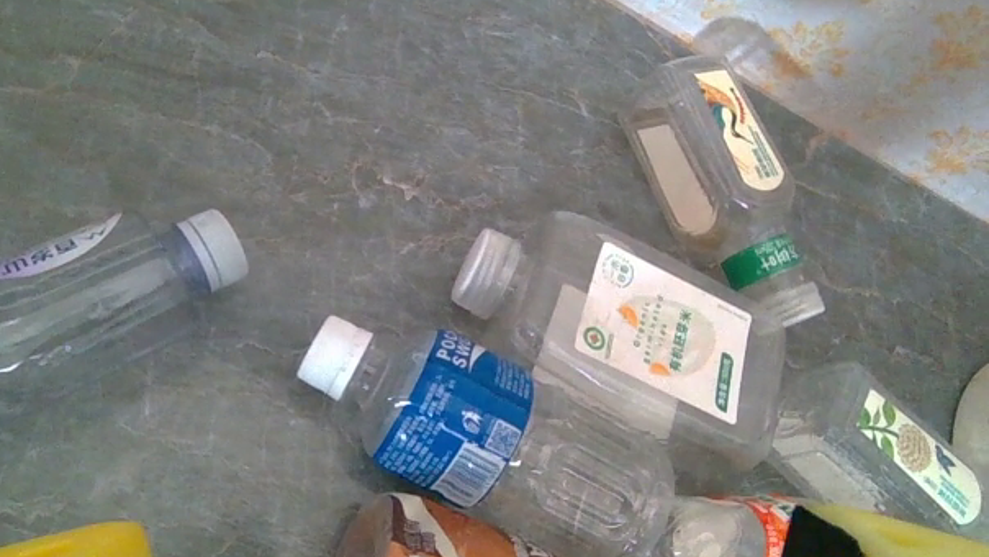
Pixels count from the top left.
Sweeping a vertical line from the image's left edge toward its right, would it reach the white label at (645, 333) before the blue-labelled bottle at (482, 431)?
no
If the image were flipped so that left becomes right, which side of the blue-labelled bottle at (482, 431) would the white label at (645, 333) be on, right or left?
left
Sweeping your gaze up the frame from its lower edge, which would you notice first, the white label at (645, 333) or the blue-labelled bottle at (482, 431)?
the blue-labelled bottle
